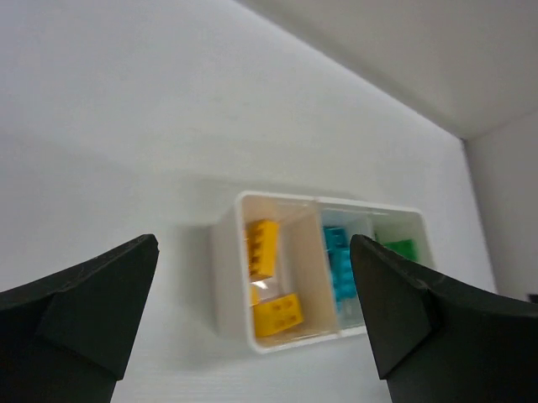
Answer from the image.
Prompt: how far to the yellow face brick @ (277, 315) from the fingertips
Response: 216 mm

